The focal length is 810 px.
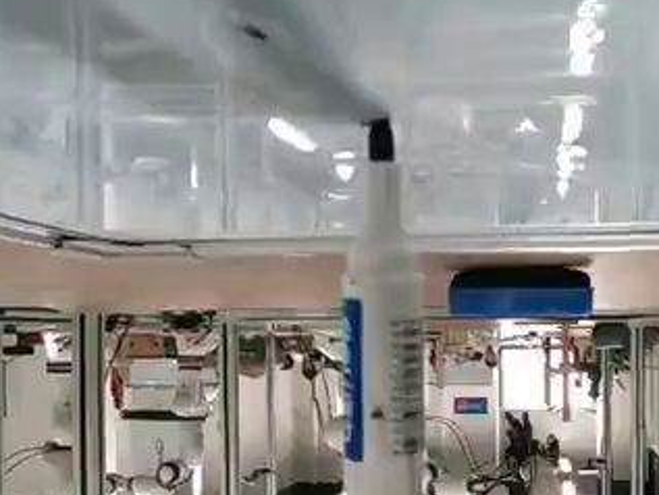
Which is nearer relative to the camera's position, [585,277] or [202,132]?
[202,132]

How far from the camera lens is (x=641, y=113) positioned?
0.482ft

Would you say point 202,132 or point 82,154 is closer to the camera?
point 202,132

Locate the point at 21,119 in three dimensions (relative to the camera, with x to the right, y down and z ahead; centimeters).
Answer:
(-5.6, -2.3, 16.0)

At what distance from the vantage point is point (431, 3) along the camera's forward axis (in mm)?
102

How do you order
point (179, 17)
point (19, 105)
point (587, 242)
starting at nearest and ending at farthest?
point (179, 17) < point (19, 105) < point (587, 242)

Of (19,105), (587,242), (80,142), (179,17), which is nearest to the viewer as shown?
(179,17)

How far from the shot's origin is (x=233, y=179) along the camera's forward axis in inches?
8.36

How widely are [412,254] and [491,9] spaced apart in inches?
1.81

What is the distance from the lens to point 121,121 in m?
0.16

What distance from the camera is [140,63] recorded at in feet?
0.41

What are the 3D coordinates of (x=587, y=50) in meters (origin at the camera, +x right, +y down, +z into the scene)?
(0.037, -0.028, 0.116)

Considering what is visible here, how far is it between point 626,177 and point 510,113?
7.0 centimetres

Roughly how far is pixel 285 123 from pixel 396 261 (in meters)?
0.04

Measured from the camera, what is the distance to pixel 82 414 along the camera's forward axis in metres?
1.62

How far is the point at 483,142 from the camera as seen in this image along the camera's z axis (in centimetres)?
17.0

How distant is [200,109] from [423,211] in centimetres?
12.0

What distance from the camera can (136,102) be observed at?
0.483 ft

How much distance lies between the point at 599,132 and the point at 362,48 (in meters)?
0.07

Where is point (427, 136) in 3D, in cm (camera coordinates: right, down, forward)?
(2.0, -2.2, 16.5)

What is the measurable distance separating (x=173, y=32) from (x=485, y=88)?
50 millimetres

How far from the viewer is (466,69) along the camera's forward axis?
0.413 feet
